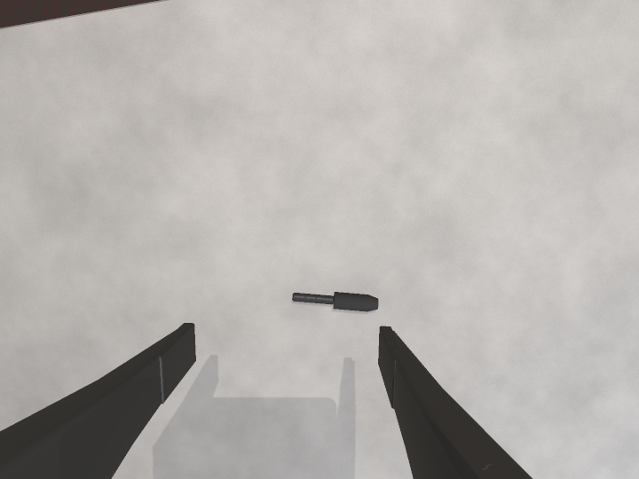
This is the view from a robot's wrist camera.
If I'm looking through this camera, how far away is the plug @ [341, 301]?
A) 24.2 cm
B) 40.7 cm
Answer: A
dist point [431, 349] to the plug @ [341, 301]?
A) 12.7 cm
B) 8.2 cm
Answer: B
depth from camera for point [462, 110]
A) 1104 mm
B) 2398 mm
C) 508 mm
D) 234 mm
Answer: D
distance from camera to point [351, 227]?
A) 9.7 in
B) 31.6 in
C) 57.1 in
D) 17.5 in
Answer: A
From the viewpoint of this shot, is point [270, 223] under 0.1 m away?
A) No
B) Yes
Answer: A
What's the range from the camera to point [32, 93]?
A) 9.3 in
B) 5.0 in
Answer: A
